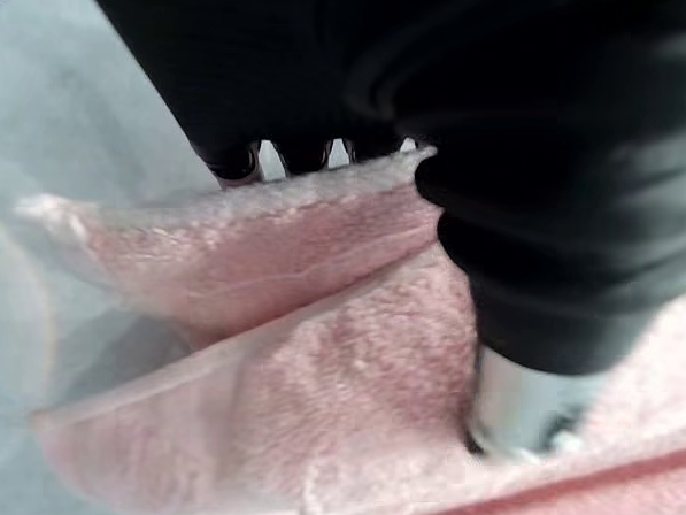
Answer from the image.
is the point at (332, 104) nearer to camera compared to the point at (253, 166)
yes

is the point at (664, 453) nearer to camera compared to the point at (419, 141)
no

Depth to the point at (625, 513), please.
Looks like 163 mm.

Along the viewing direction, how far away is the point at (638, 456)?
I'd estimate 157 mm.

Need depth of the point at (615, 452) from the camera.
The point at (615, 452) sits about 146 mm away.

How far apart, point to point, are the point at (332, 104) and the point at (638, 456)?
My estimate is 201 mm.

